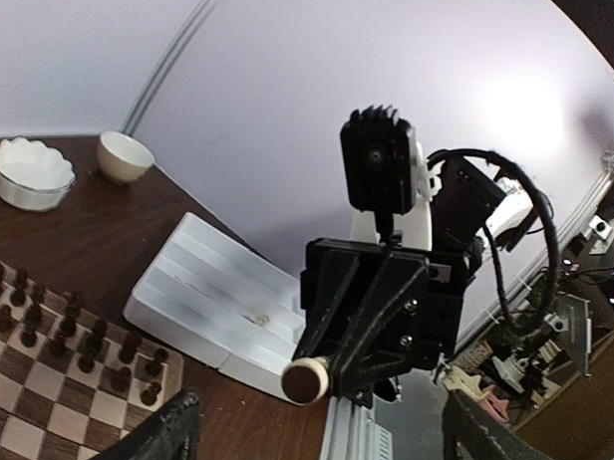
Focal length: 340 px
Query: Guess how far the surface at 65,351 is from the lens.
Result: around 239 mm
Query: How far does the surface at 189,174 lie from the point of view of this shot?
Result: around 797 mm
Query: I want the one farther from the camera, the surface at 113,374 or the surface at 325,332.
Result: the surface at 113,374
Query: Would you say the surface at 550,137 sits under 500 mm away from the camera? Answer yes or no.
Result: no
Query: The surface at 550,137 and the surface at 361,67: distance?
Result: around 470 mm
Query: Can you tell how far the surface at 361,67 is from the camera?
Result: around 673 mm
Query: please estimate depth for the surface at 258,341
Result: around 462 mm
